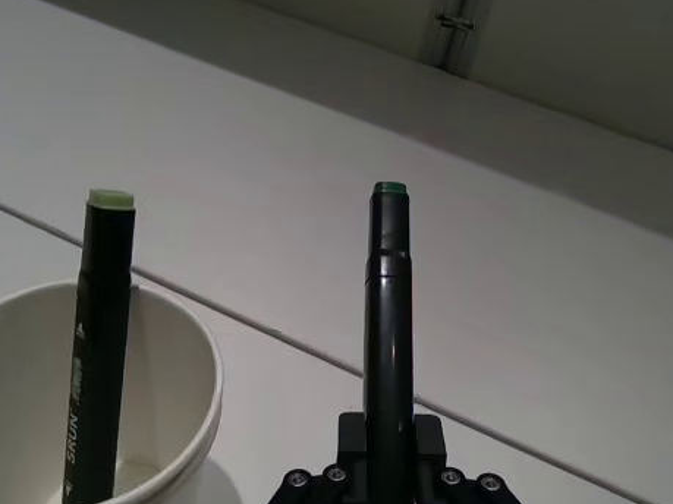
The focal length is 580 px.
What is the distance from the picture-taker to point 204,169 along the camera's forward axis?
0.499 meters

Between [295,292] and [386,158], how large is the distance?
0.212m

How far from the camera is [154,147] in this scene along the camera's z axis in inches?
20.08

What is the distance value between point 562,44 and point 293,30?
1.113 feet

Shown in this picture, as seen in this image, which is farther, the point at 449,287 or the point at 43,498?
the point at 449,287

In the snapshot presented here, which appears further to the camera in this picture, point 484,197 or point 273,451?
point 484,197

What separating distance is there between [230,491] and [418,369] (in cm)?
14.4

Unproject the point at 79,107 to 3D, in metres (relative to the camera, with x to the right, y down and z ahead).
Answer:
(-0.234, -0.132, 0.537)

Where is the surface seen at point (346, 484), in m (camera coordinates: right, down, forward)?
(0.003, 0.059, 0.144)

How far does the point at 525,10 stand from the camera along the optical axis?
68.9 centimetres

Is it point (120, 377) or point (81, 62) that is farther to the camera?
point (81, 62)

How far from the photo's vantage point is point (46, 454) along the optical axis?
0.241 metres

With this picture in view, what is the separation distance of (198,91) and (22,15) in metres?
0.238

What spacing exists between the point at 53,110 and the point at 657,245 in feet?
1.874

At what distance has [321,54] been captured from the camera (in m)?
0.725

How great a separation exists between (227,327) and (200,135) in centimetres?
23.3

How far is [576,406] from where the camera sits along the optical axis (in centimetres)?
37.2

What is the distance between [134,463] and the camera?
277mm

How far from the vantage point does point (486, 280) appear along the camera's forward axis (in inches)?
17.89

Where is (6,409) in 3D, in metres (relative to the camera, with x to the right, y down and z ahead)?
(-0.123, 0.059, 0.215)

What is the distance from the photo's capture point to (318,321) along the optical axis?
0.391 m

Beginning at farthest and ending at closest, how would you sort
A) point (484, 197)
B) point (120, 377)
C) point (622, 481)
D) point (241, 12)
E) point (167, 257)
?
point (241, 12), point (484, 197), point (167, 257), point (622, 481), point (120, 377)

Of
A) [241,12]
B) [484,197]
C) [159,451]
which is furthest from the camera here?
[241,12]
